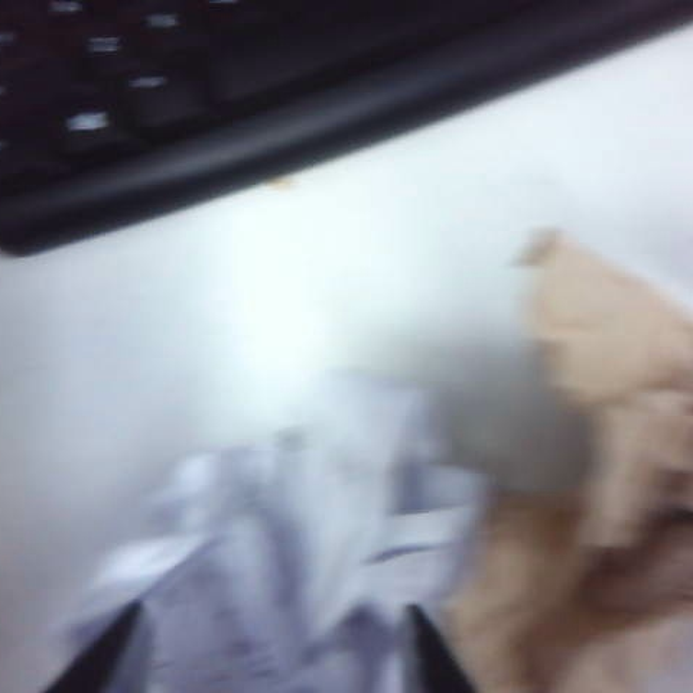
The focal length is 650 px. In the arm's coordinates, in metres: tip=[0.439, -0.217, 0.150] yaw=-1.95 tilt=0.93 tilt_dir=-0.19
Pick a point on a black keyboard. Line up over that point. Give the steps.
Black keyboard: pixel (224, 85)
Going straight down, the gripper lands at: (348, 617)
Error right in the image: about -0.030 m
Error up in the image: about 0.133 m
Image right, in the arm's axes = (cos(yaw), sin(yaw)) = (cos(-1.95), sin(-1.95)) = (-0.370, -0.929)
Image up, in the arm's axes = (-sin(yaw), cos(yaw)) = (0.929, -0.370)
Move = error right * image right + error up * image up = -0.030 * (-0.370, -0.929) + 0.133 * (0.929, -0.370) = (0.135, -0.021) m
Goal = tip + move = (0.439, -0.217) + (0.135, -0.021) = (0.574, -0.238) m
Distance to move = sqrt(0.135^2 + (-0.021)^2) = 0.137 m
Lined up to begin with (within 0.02 m)? 0.137 >= 0.02, so no
